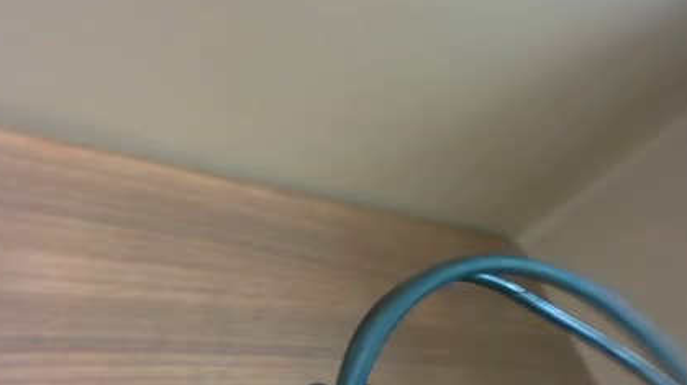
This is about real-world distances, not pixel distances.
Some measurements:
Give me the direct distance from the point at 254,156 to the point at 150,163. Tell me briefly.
Roughly 5.0 inches.

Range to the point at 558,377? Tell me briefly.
I'd say 31.6 inches.

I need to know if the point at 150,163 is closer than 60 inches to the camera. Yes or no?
yes

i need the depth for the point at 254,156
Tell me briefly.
The point at 254,156 sits about 26.4 inches away.

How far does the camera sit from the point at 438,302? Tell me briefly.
Around 29.5 inches.

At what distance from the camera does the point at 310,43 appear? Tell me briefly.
I'd say 22.4 inches.

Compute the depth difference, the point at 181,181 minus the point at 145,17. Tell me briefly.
Approximately 4.8 inches.

